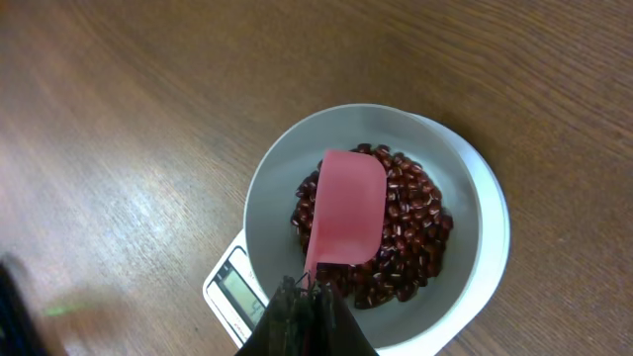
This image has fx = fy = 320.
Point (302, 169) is 5.8cm above the table.
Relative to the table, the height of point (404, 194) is 5.1cm.
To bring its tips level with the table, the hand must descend 14.9cm.
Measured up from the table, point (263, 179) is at 8.2cm.
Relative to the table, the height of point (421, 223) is 4.9cm.
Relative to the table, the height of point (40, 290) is 0.0cm.
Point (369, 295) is 5.0cm above the table.
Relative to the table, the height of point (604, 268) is 0.0cm.
